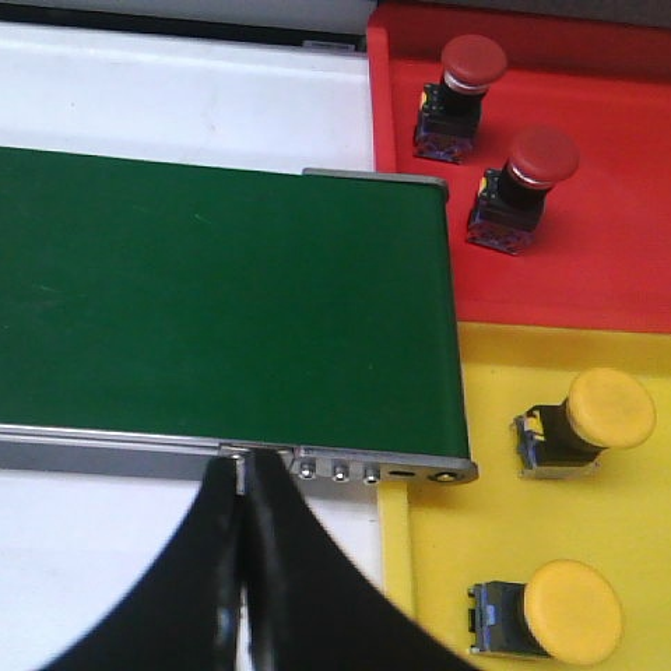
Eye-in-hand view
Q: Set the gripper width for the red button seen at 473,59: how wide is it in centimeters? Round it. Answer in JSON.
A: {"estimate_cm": 4}
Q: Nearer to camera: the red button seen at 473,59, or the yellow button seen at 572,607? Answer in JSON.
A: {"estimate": "yellow button"}
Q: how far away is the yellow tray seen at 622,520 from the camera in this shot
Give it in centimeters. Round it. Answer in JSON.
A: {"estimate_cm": 36}
